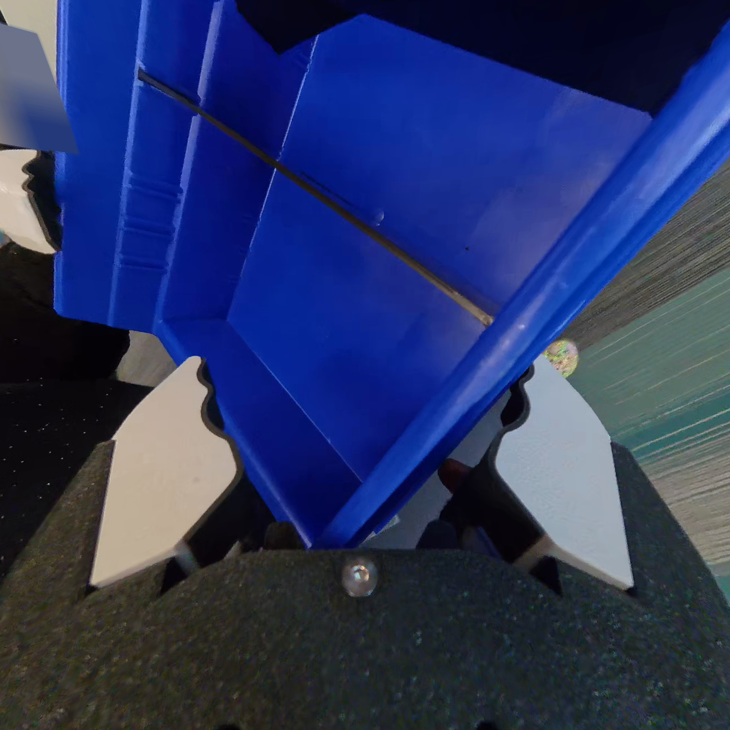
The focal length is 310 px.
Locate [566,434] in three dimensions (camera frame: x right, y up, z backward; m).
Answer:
(0.053, -0.018, -0.080)

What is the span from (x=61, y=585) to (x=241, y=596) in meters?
0.033

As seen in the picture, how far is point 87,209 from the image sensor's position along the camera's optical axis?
16.6 cm

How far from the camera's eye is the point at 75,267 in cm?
17.7

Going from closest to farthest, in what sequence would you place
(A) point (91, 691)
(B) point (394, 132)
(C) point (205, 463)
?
(A) point (91, 691), (C) point (205, 463), (B) point (394, 132)

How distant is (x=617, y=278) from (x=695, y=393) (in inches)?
14.65

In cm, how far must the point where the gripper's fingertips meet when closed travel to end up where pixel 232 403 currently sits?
10.5

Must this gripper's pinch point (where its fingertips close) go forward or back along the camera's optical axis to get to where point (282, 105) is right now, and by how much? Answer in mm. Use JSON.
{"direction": "forward", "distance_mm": 47}

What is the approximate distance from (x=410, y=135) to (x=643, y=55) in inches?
3.65

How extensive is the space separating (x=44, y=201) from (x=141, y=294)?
0.223ft

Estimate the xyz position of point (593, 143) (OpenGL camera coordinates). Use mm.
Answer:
(85, 82, -114)

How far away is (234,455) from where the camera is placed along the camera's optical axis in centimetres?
7.7

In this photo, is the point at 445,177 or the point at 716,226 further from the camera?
the point at 716,226

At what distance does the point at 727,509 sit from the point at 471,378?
1190 millimetres

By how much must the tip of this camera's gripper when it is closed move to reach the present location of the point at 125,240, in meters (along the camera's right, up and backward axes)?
(-0.143, 0.066, -0.040)

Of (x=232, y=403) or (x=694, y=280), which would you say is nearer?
(x=232, y=403)

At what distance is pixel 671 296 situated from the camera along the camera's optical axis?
33.74 inches

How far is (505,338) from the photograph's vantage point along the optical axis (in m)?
0.066

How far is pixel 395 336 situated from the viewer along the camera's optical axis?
0.561ft

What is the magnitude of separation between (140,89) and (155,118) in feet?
0.039

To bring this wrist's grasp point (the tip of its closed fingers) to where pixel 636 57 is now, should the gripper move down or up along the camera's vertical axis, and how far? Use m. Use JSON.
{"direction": "up", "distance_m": 0.077}

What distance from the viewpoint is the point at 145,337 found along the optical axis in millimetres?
1852

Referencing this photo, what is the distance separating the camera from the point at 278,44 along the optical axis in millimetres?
166

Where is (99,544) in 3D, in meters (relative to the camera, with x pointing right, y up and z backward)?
(-0.050, -0.034, -0.058)

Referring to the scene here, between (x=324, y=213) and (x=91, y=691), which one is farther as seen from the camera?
(x=324, y=213)

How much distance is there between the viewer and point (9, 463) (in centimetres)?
19.4

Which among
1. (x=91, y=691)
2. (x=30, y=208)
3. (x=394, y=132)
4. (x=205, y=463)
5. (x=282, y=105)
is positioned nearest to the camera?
(x=91, y=691)
